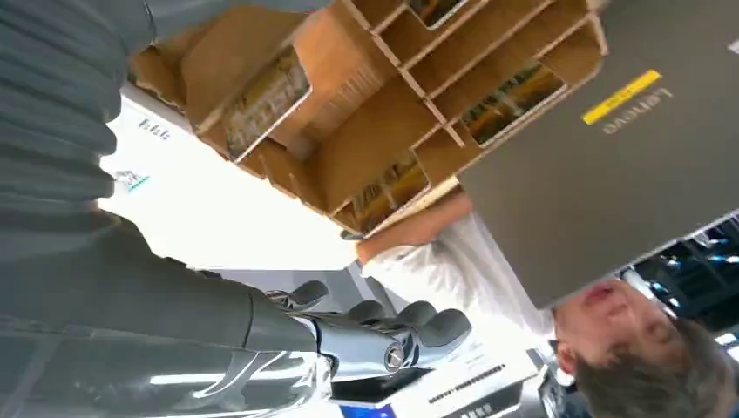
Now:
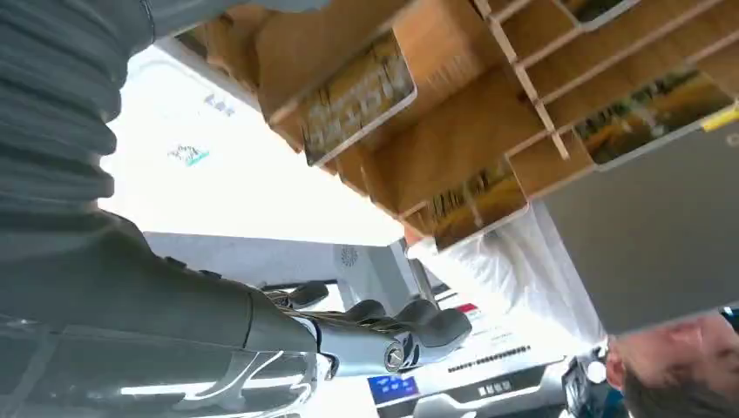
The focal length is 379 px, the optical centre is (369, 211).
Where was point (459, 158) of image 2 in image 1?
[374, 157]
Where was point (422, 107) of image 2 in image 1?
[338, 117]
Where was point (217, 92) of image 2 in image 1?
[151, 117]
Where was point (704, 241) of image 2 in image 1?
[600, 215]
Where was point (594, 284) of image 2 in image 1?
[520, 267]
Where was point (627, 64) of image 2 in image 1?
[493, 65]
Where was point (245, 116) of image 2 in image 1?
[180, 139]
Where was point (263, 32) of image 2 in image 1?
[188, 58]
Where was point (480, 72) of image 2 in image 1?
[384, 83]
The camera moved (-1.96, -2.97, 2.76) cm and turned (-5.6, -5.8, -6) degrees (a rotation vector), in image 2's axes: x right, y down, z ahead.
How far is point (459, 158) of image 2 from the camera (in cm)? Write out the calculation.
Match in image 1: (374, 157)
Lens distortion: small
Without the rotation = (374, 157) rotated by (5.6, 5.8, 6) degrees = (421, 121)
Shift in x = 421 - 459 = -38 px
Pixels from centre = 421 - 369 = 52 px
Depth = (focal length * move right - pixels from centre * move ahead) / shift = (379 * (-1.96) - 52 * 2.76) / (-38) = (-742.84 - 143.52) / (-38) = -886.36 / (-38) = 23.3 cm
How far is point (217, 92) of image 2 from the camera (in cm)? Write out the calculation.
Match in image 1: (151, 117)
Lens distortion: small
Without the rotation = (151, 117) rotated by (5.6, 5.8, 6) degrees = (206, 62)
Shift in y = 62 - 92 = -30 px
Pixels from centre = 62 - 211 = -149 px
Depth = (focal length * move down - pixels from centre * move ahead) / shift = (379 * (-2.97) - (-149) * 2.76) / (-30) = (-1125.63 - (-411.24)) / (-30) = -714.39 / (-30) = 23.8 cm
